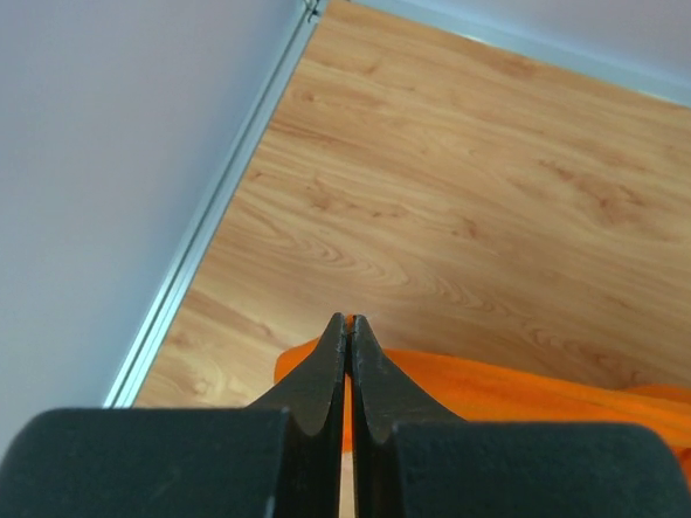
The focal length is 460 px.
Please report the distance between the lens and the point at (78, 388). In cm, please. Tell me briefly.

52.1 centimetres, roughly.

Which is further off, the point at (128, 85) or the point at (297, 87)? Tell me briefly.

The point at (297, 87) is the farther one.

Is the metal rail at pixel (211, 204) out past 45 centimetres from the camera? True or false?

True.

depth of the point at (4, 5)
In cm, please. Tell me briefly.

Estimated at 30.2 centimetres.

